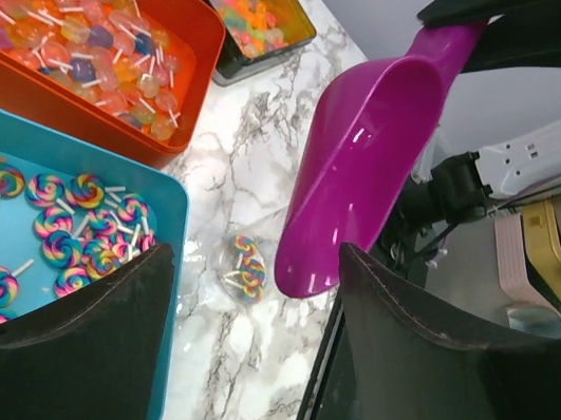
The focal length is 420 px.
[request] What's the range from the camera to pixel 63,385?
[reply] 7 centimeters
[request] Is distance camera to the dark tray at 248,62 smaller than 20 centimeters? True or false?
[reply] false
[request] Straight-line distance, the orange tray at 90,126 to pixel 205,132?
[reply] 14 centimeters
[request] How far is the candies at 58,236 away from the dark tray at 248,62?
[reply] 26 centimeters
